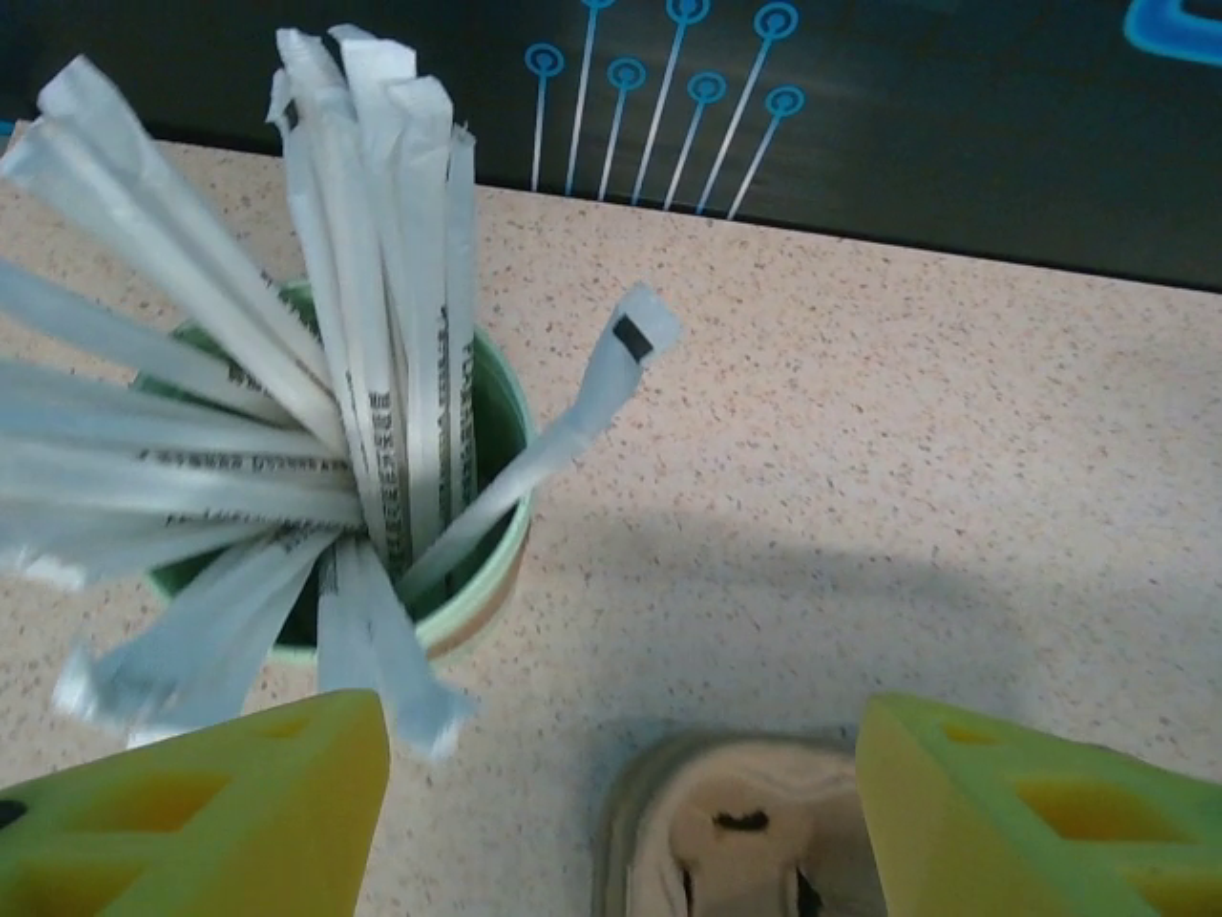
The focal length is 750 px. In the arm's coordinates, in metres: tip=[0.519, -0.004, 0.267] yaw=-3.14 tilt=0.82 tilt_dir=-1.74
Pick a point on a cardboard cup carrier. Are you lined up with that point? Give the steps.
Cardboard cup carrier: at (736, 862)
Where the gripper would land if lowered straight down: (521, 720)
Gap right in the picture ≈ 0.074 m
Gap up in the picture ≈ -0.046 m
Picture right, in the arm's axes = (cos(yaw), sin(yaw)) = (cos(-3.14), sin(-3.14)) = (-1.000, -0.002)
Picture up, in the arm's axes = (-sin(yaw), cos(yaw)) = (0.002, -1.000)
Move = gap right × picture right + gap up × picture up = 0.074 × (-1.000, -0.002) + (-0.046) × (0.002, -1.000) = (-0.074, 0.046) m
New position = tip + move = (0.519, -0.004) + (-0.074, 0.046) = (0.445, 0.042) m
Distance to move = √((-0.074)² + 0.046²) = 0.087 m
Lined up (within 0.02 m)? 0.087 ≥ 0.02, so no
